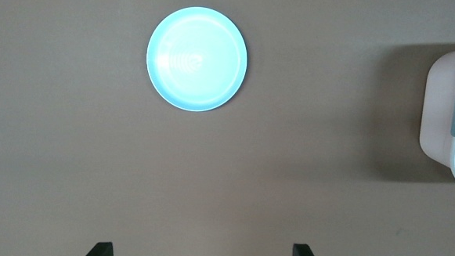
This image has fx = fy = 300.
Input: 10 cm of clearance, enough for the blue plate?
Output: no
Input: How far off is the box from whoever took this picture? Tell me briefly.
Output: Looks like 46.2 cm.
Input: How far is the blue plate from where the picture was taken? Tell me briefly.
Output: Somewhere near 56.4 cm.
